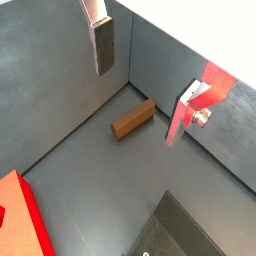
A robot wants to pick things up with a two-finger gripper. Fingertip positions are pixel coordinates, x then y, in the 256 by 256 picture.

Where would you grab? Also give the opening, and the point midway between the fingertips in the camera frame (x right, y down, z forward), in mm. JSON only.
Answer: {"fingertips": [[139, 140], [140, 102]], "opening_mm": 83, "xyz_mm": [33, -15, 351]}

